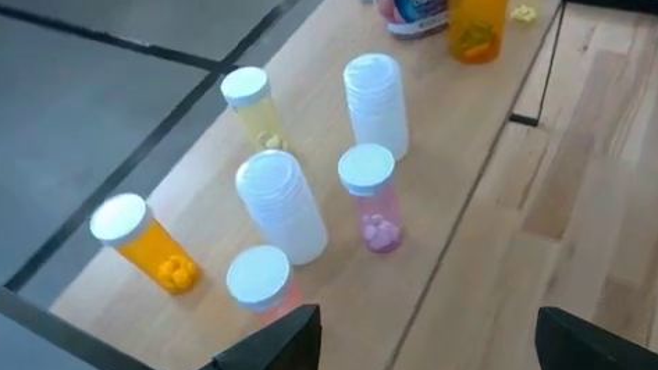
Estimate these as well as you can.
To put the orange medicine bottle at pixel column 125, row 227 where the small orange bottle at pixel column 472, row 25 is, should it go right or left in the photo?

right

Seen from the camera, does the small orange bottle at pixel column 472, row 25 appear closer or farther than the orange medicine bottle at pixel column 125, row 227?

farther

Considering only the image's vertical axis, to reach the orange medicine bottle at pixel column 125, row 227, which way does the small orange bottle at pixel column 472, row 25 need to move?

down

